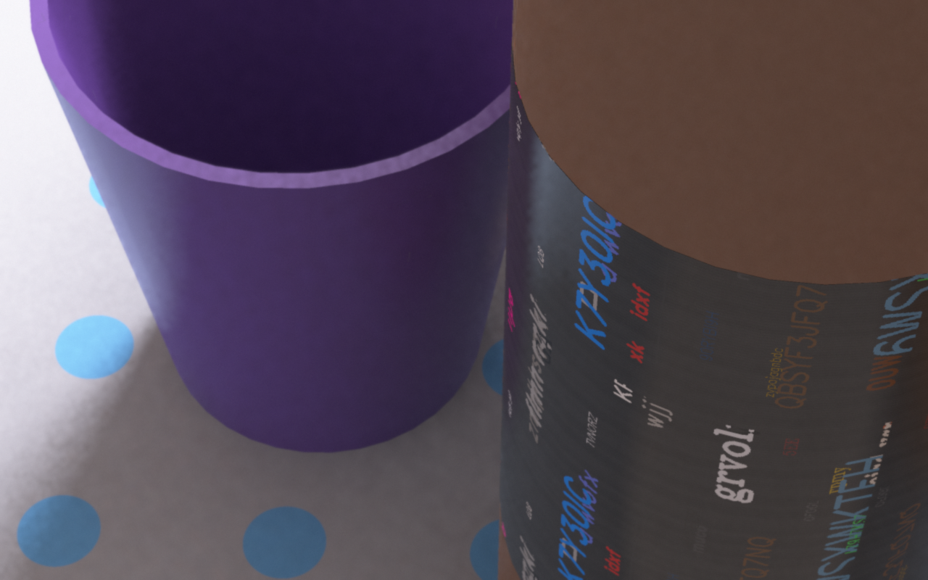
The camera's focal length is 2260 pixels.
(1) Please determine whether the spot at pixel column 399, row 383 is closer to the camera than the spot at pixel column 775, row 564. Return JSON.
Solution: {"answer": false}
(2) Range to the cup at column 299, row 258 in meters? Return JSON.
Solution: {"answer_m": 0.368}
(3) From this vantage point, how far off is the spot at pixel column 188, row 204 in meters? Return JSON.
Solution: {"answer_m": 0.359}
(4) How far away does the spot at pixel column 285, row 241 sit from the point where this was shot in meters? Return JSON.
Solution: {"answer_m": 0.363}
(5) Find the depth of the spot at pixel column 414, row 325. Give it in meters. Return JSON.
Solution: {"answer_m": 0.399}
(6) Work out whether the spot at pixel column 347, row 446 or the spot at pixel column 543, row 403 is the more distant one. Return JSON.
Solution: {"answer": "spot at pixel column 347, row 446"}
